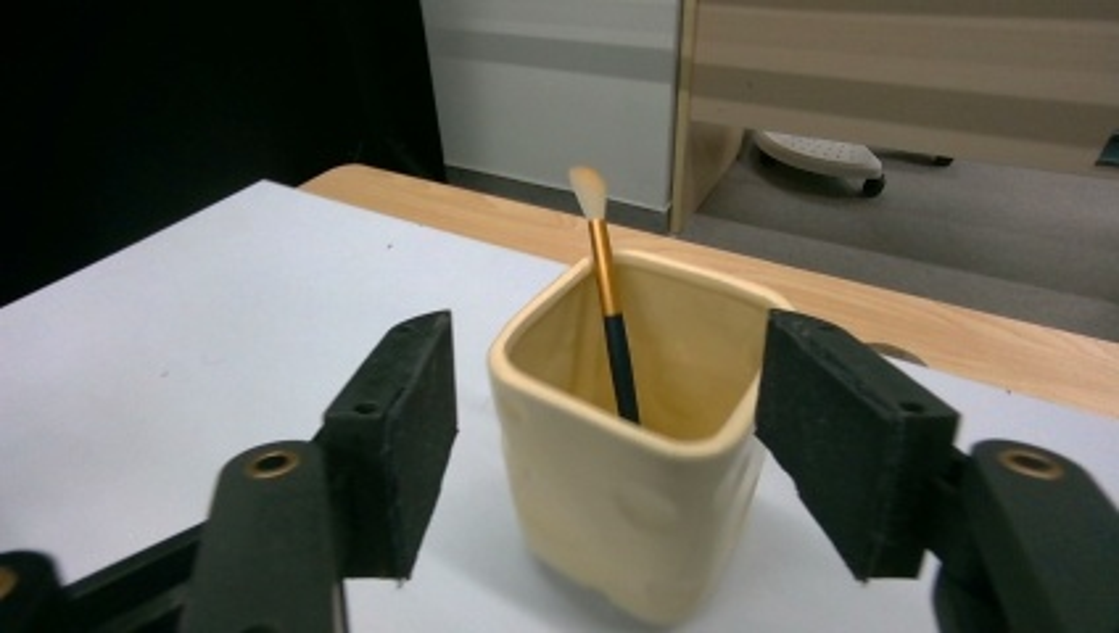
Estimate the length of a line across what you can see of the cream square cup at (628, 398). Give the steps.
Actual size ≈ 12.1 cm
Endpoints: (575, 578), (669, 262)
Apparent size = √((669 - 575)² + (578 - 262)²) = 330 px
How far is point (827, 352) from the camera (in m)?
0.085
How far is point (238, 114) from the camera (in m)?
1.164
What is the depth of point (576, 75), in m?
1.409
